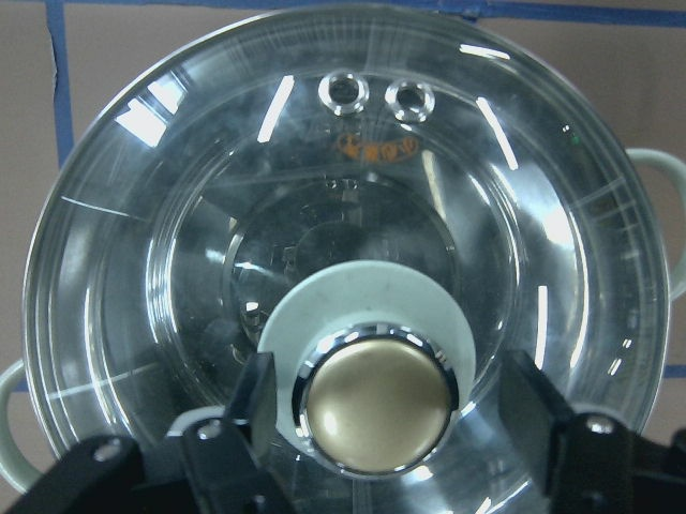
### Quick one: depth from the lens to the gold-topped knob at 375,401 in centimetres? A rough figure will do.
13cm

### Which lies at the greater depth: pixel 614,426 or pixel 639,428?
Pixel 639,428

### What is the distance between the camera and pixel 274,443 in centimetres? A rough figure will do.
21cm

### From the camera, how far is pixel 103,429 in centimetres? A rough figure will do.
20cm

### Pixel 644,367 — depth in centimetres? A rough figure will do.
19cm

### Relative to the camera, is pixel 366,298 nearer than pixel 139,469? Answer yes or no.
No

